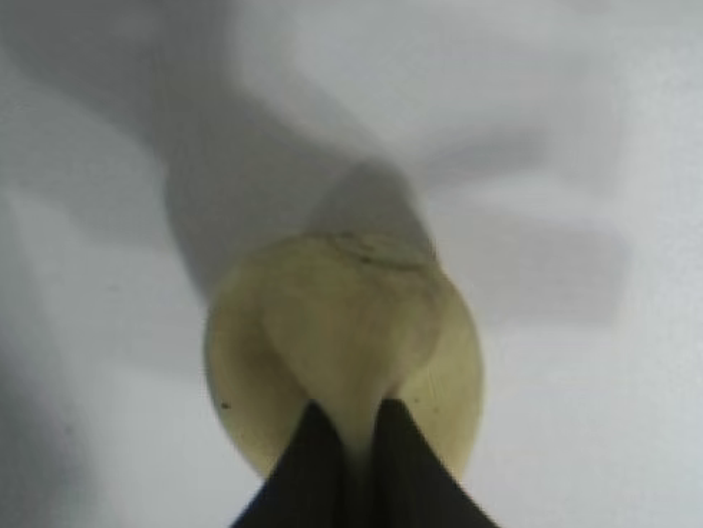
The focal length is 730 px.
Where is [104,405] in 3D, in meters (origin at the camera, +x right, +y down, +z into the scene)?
(-0.067, 0.038, 0.198)

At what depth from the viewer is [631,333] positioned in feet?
0.56

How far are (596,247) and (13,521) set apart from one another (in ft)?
0.59

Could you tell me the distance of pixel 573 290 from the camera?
170 mm

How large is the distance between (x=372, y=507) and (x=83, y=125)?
11.6cm

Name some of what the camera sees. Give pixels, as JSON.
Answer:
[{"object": "pastry", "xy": [345, 316]}]

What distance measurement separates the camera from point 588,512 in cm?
18.8

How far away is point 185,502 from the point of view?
0.20m

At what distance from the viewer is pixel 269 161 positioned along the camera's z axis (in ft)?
0.55

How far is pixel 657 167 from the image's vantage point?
159 mm

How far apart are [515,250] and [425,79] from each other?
0.04 meters

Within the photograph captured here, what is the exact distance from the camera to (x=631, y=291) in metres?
0.17

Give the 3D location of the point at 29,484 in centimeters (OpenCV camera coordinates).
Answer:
(-9.2, 6.3, 21.0)

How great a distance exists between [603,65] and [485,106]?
0.97 inches

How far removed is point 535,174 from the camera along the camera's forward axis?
0.16m
